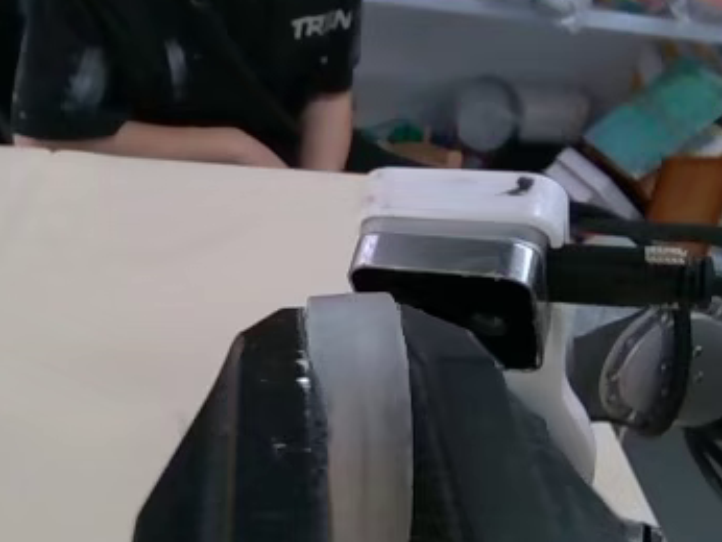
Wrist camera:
what is distance of the spot at (493, 217) to the camera
Tell me briefly.

6.9 inches or so.

Length of the straight line joining the spot at (399, 507) and the spot at (71, 23)? Answer in a sentence.

It's about 33.3 inches.

Is the spot at (341, 42) farther from the camera than the spot at (420, 426)? True or false?

True

